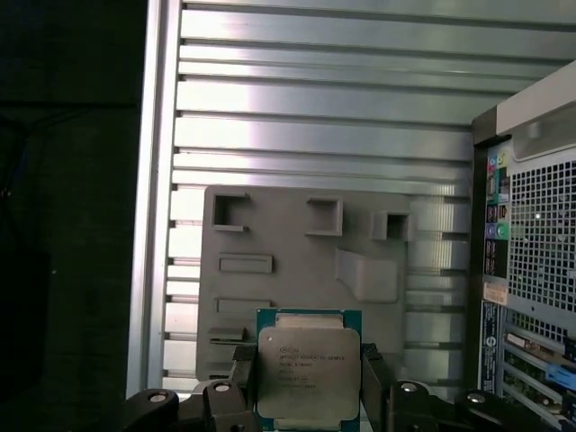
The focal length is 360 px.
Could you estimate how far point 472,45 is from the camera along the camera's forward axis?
1.287 ft

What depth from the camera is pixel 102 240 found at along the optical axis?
122.0 centimetres

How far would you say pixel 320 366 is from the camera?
0.483ft

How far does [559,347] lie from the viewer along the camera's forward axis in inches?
10.69

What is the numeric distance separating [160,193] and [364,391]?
0.308 metres

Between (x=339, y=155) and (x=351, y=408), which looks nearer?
(x=351, y=408)

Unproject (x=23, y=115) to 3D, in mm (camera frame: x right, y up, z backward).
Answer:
(-866, 344, -1165)

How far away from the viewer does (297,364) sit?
0.147m

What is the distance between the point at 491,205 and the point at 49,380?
143.6 centimetres

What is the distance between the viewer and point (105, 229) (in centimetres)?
122.1

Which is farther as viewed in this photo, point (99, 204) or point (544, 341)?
point (99, 204)

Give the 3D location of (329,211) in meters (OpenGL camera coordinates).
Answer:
(0.046, 0.008, -0.379)

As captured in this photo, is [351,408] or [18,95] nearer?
[351,408]

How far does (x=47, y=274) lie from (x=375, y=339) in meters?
1.237

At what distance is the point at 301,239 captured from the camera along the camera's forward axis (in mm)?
378

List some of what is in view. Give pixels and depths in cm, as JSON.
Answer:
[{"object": "cpu", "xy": [308, 373], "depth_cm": 14.7}, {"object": "grey fixture plate", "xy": [297, 261], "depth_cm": 37.8}]

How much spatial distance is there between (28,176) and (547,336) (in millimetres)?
1462

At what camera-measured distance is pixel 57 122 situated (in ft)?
3.863
